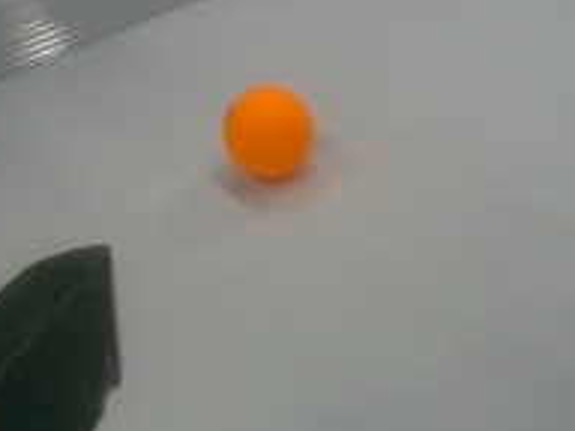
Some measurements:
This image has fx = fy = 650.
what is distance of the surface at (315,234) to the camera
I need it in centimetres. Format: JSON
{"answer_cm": 27.3}
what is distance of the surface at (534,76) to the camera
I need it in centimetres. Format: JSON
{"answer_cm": 35.2}
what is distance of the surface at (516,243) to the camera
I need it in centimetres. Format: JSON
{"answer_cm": 26.1}
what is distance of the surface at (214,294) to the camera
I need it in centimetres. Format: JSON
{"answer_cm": 25.2}
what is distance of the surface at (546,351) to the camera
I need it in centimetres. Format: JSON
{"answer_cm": 22.2}
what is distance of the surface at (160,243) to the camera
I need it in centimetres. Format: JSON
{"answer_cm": 27.4}
